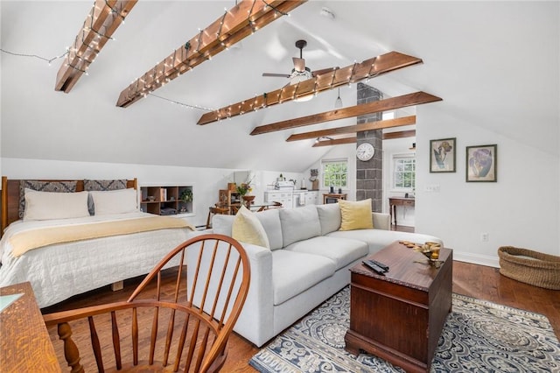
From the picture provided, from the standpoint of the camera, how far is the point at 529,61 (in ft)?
5.47

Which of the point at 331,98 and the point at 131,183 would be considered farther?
the point at 331,98

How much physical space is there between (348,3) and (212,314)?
2.17 meters

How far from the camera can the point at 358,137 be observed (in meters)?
5.91

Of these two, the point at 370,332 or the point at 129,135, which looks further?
the point at 129,135

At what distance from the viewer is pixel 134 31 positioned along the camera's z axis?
278 centimetres

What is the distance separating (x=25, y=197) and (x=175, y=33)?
283 centimetres

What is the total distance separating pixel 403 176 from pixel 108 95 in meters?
6.70

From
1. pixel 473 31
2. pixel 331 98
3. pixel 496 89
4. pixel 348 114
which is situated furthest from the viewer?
pixel 331 98

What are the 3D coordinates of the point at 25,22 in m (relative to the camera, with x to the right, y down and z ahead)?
(-2.26, -1.46, 2.24)

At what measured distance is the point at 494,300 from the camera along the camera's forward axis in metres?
2.46

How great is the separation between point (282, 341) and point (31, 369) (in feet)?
5.16

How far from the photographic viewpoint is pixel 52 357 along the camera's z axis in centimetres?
58

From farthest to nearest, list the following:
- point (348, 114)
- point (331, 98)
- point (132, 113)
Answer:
point (331, 98)
point (348, 114)
point (132, 113)

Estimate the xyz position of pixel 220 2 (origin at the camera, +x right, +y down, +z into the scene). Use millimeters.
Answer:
(-648, -2021, 2773)

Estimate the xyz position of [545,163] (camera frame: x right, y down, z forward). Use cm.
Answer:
(331, -29, 315)

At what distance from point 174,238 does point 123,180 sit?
2206mm

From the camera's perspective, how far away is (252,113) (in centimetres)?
529

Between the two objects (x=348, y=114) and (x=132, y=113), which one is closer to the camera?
(x=132, y=113)

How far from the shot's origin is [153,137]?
4.47 meters

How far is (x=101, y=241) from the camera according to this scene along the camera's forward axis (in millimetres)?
2490

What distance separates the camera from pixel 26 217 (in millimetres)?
3162

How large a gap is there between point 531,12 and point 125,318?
11.1 ft
